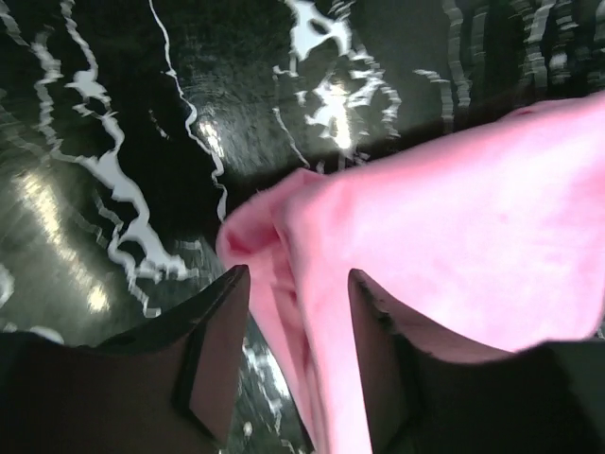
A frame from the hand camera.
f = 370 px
**Where along the depth axis is pixel (161, 261), counting from the camera?
A. 0.162 metres
B. 0.078 metres
C. 0.038 metres**
A

**Where along the depth axis is pixel (58, 116), counting from the camera?
A. 0.062 metres
B. 0.263 metres
C. 0.127 metres
D. 0.030 metres**
C

**Where along the depth axis is pixel (225, 104), counting from the camera?
A. 0.329 metres
B. 0.150 metres**
B

**Where along the depth axis is pixel (19, 113), counting from the camera?
A. 0.246 metres
B. 0.494 metres
C. 0.992 metres
D. 0.122 metres**
D

